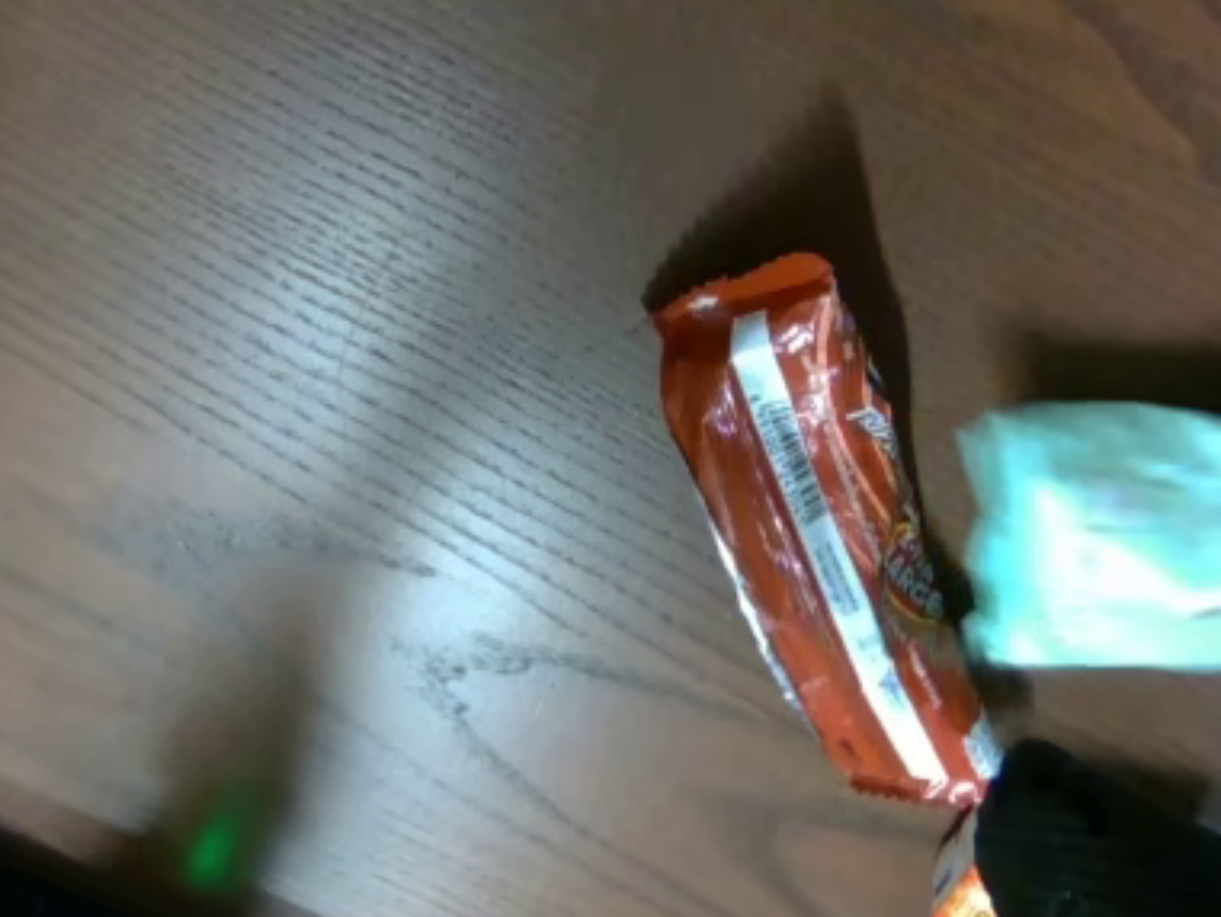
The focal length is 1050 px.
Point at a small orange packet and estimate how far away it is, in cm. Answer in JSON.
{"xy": [773, 389], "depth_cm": 23.1}
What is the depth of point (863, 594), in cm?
24.8
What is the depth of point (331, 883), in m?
0.374
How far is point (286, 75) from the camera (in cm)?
24.3
